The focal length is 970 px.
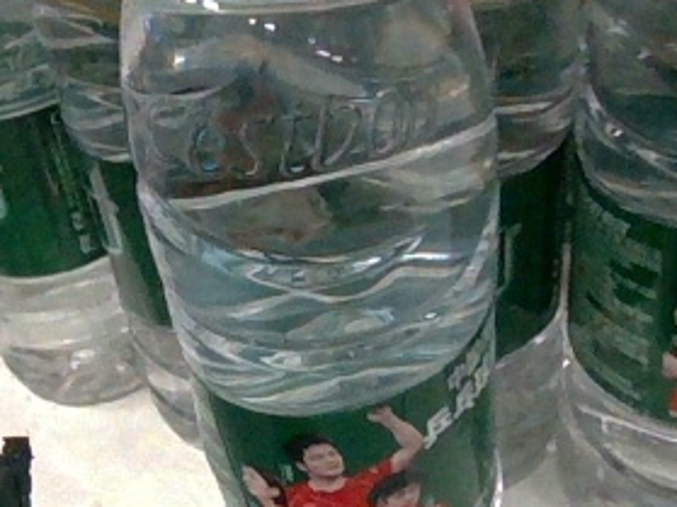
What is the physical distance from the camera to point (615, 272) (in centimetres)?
21.0

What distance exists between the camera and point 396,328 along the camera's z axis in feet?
0.512

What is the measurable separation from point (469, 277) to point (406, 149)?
2.9 cm

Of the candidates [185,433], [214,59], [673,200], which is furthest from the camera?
[185,433]

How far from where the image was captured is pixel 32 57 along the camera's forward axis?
25.4 centimetres

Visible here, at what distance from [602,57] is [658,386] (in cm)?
7.7

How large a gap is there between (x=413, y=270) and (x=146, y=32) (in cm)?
5.4

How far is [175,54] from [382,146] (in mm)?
33

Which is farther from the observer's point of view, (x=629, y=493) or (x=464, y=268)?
(x=629, y=493)

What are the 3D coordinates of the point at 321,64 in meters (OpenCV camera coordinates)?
(-0.002, -0.027, 0.137)

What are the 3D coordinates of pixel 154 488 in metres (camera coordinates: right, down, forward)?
(-0.058, 0.074, 0.305)

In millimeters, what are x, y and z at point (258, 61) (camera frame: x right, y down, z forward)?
(-11, -27, 137)

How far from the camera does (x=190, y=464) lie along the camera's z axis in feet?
1.023

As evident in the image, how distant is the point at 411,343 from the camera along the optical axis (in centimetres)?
15.9

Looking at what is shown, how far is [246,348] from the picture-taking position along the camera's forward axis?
15.6cm

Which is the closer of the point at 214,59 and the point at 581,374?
the point at 214,59

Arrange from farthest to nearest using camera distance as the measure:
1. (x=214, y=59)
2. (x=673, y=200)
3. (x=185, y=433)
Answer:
(x=185, y=433) → (x=673, y=200) → (x=214, y=59)

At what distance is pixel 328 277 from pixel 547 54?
8.4 cm

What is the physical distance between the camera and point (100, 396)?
0.334 meters

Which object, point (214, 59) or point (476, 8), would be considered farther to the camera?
point (476, 8)

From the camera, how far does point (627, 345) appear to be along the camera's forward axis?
218 millimetres

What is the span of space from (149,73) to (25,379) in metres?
0.225

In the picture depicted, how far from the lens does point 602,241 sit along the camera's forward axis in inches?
8.22
